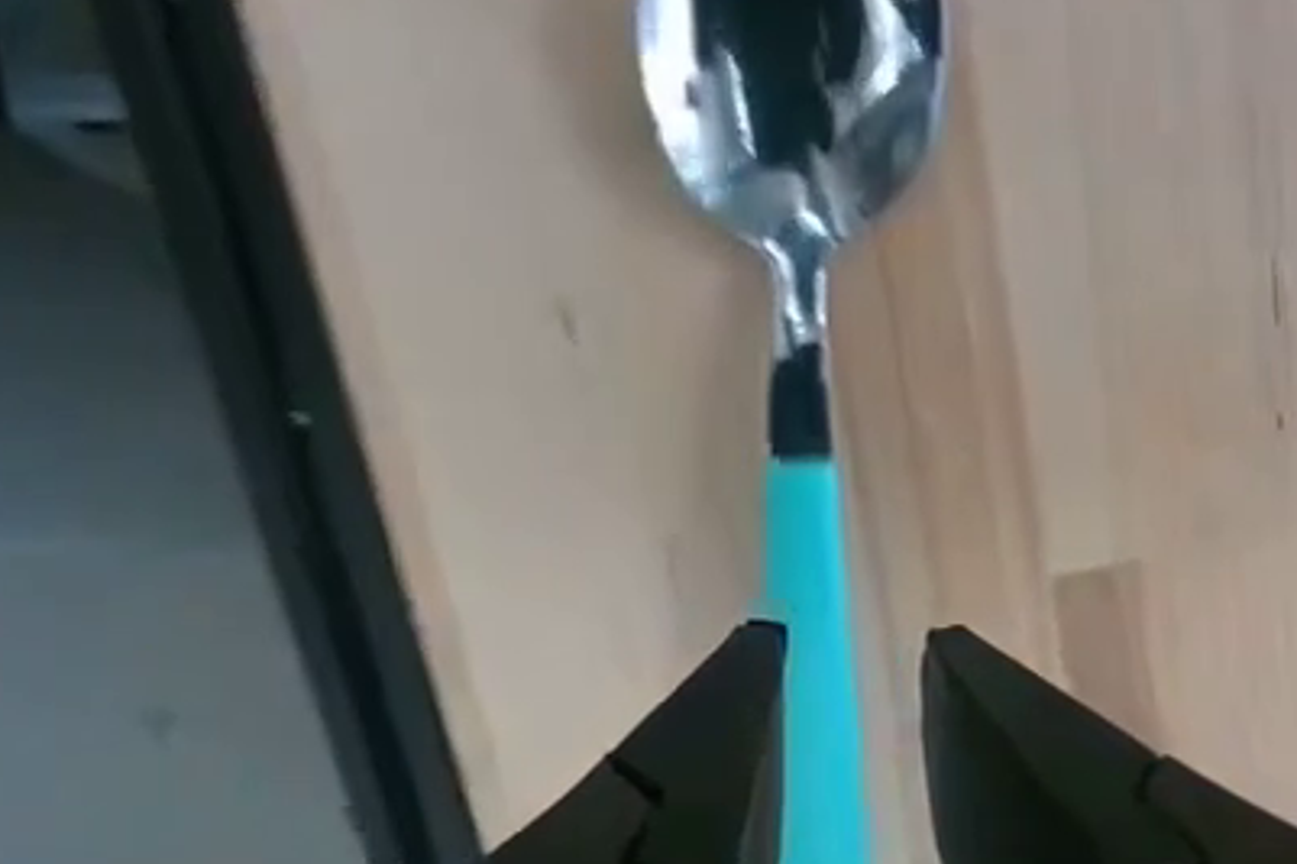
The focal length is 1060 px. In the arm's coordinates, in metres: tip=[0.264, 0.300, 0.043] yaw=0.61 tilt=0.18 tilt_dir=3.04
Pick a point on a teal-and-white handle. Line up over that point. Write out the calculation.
Teal-and-white handle: at (819, 600)
Spot straight below the gripper: (886, 536)
Error right in the image ≈ -0.009 m
Error up in the image ≈ -0.007 m
Image right, in the arm's axes = (cos(yaw), sin(yaw)) = (cos(0.61), sin(0.61)) = (0.820, 0.573)
Image up, in the arm's axes = (-sin(yaw), cos(yaw)) = (-0.573, 0.820)
Move = error right · image right + error up · image up = -0.009 · (0.820, 0.573) + (-0.007) · (-0.573, 0.820) = (-0.003, -0.011) m
Target = tip + move = (0.264, 0.300) + (-0.003, -0.011) = (0.261, 0.289) m
Distance to move = √((-0.003)² + (-0.011)²) = 0.011 m
Lined up before the move (within 0.02 m)? 0.011 < 0.02, so yes
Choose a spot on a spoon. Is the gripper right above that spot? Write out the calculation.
Spoon: at (790, 11)
Spot straight below the gripper: (886, 536)
Error right in the image ≈ -0.014 m
Error up in the image ≈ 0.073 m
Image right, in the arm's axes = (cos(yaw), sin(yaw)) = (cos(0.61), sin(0.61)) = (0.820, 0.573)
Image up, in the arm's axes = (-sin(yaw), cos(yaw)) = (-0.573, 0.820)
Move = error right · image right + error up · image up = -0.014 · (0.820, 0.573) + 0.073 · (-0.573, 0.820) = (-0.053, 0.052) m
Target = tip + move = (0.264, 0.300) + (-0.053, 0.052) = (0.211, 0.352) m
Distance to move = √((-0.053)² + 0.052²) = 0.074 m
Lined up (within 0.02 m)? 0.074 ≥ 0.02, so no
